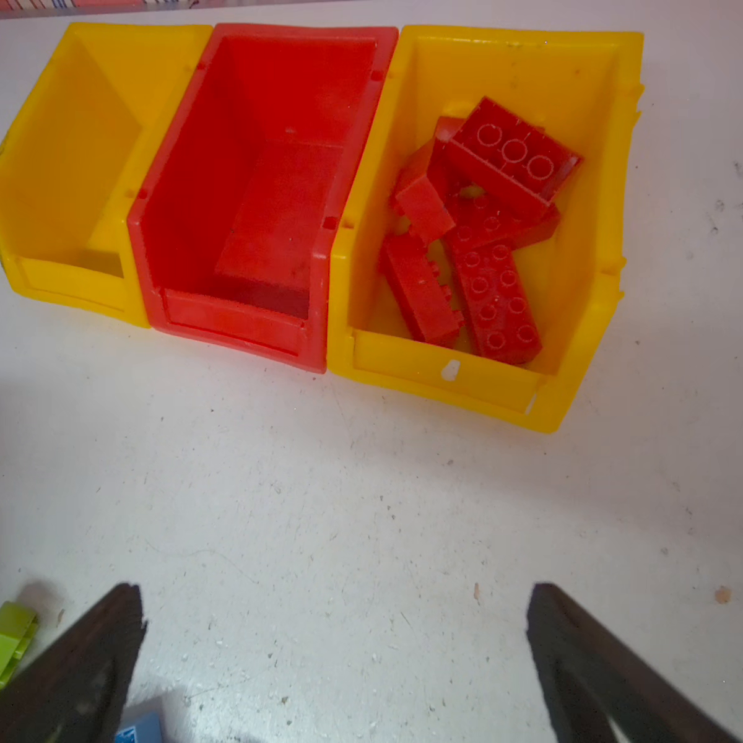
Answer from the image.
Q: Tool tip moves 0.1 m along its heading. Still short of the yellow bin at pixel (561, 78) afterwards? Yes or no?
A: yes
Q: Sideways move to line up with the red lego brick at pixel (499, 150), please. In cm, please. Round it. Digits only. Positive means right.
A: 10
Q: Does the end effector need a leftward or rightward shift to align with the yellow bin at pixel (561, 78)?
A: right
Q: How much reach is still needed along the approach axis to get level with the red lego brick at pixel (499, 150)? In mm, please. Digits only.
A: 194
